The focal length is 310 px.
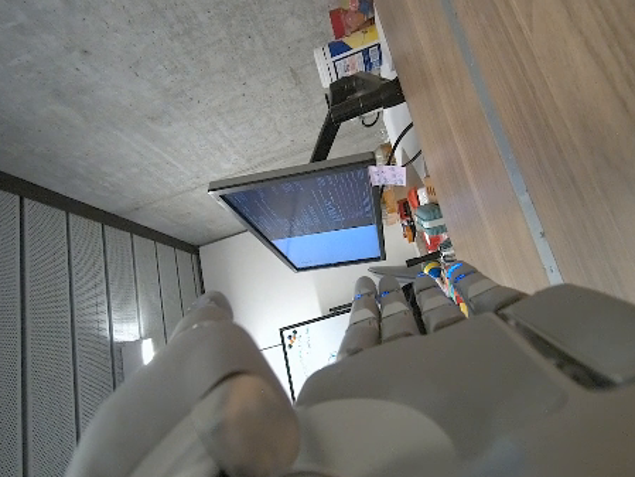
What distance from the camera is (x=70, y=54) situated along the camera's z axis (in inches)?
40.93

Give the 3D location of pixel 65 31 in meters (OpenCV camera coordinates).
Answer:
(-0.719, -0.540, 0.978)

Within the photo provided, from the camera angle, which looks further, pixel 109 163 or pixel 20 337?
pixel 109 163

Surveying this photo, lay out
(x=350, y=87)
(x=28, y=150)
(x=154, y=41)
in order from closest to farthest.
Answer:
(x=350, y=87), (x=154, y=41), (x=28, y=150)

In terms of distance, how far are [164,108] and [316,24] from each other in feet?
2.153

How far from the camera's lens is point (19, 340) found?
1.303 metres

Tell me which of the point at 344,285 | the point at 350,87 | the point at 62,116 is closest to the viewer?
the point at 350,87

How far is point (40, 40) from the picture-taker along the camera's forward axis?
3.234 ft

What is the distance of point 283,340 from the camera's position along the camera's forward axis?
2012 mm

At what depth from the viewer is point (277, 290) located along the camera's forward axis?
236.5 centimetres

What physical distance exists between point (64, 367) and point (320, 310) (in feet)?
4.616

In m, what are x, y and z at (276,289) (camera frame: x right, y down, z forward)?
(-0.304, 0.362, 2.372)

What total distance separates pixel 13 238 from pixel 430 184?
1.693m

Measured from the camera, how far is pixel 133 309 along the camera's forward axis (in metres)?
1.848

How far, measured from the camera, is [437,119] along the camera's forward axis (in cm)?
40.5

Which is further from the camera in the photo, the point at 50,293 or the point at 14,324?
the point at 50,293

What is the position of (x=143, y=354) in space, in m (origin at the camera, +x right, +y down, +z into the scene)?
(-0.915, 0.570, 1.676)

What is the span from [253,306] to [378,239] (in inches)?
65.05

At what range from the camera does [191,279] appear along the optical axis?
2435 mm

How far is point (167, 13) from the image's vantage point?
0.986m

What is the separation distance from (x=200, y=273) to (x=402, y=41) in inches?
93.79

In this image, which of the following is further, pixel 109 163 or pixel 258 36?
pixel 109 163

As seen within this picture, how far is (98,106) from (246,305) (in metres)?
1.512
